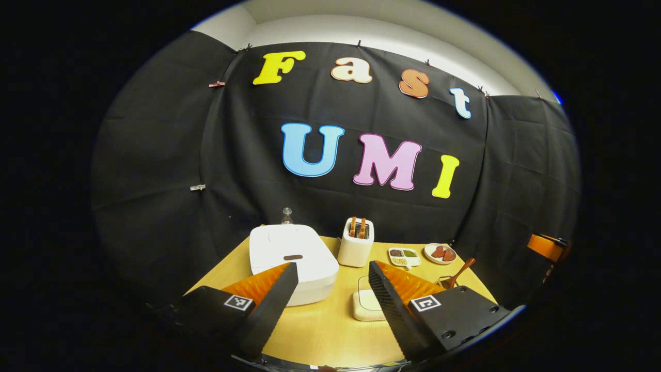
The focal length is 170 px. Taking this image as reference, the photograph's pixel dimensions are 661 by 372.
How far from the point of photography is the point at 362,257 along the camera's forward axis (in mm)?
605

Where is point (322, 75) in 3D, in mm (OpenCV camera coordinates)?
(-54, -728, 716)

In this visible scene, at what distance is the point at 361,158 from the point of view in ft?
2.611

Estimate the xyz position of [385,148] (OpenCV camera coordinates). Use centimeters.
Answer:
(26.7, -23.3, 77.4)

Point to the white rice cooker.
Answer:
[291, 259]

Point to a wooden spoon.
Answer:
(458, 272)

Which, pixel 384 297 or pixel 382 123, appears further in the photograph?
pixel 382 123

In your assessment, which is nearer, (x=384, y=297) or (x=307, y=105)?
(x=384, y=297)

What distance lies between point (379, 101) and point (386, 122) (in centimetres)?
15.3

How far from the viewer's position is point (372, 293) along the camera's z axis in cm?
43.5

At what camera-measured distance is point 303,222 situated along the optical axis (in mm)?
852

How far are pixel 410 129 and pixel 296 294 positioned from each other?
92.1cm

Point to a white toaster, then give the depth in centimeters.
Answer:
(357, 242), 58.6 centimeters

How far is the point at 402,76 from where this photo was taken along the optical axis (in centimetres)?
71.2

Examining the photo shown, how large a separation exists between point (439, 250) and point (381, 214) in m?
0.418

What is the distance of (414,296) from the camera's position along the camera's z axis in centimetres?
7.5

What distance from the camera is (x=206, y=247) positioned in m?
0.758

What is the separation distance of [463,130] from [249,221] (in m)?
1.444

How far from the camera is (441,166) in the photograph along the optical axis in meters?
0.741

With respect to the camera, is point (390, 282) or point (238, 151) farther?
point (238, 151)
